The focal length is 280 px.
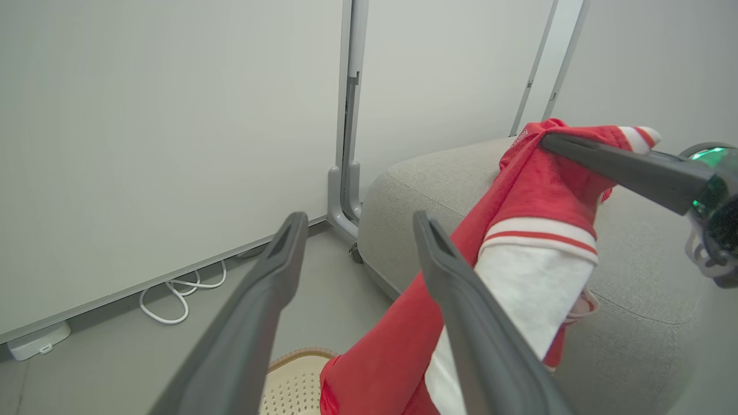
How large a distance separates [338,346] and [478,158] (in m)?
0.509

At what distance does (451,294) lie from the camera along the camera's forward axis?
6.8cm

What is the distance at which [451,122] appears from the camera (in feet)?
3.635

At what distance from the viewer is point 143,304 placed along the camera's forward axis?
62.7cm

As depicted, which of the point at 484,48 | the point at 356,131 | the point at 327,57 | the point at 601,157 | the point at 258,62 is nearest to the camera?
the point at 601,157

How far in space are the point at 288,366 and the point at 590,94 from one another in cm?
147.2

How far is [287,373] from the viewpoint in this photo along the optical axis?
408mm

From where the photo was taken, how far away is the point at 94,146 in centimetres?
44.6

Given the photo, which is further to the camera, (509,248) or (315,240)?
(315,240)

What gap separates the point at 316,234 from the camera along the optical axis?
92.0cm

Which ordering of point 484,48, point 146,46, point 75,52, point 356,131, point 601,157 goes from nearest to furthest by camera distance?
point 601,157 < point 75,52 < point 146,46 < point 356,131 < point 484,48

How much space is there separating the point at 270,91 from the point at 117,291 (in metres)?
0.531

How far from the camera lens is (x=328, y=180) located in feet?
2.724

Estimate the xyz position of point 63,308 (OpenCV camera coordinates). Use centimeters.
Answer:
(-59.1, 21.1, 50.2)

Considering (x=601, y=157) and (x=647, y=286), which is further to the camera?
(x=647, y=286)

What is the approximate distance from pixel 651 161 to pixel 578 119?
1.383 m

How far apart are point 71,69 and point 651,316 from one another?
83.4 centimetres

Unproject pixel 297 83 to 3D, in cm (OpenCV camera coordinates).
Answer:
(-16.7, -26.6, 64.1)

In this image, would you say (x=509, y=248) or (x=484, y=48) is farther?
(x=484, y=48)

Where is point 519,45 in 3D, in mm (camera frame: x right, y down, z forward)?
(631, -651, 1161)

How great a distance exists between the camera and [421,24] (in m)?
0.793

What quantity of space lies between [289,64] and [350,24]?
0.190m

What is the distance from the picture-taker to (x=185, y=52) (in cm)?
47.9
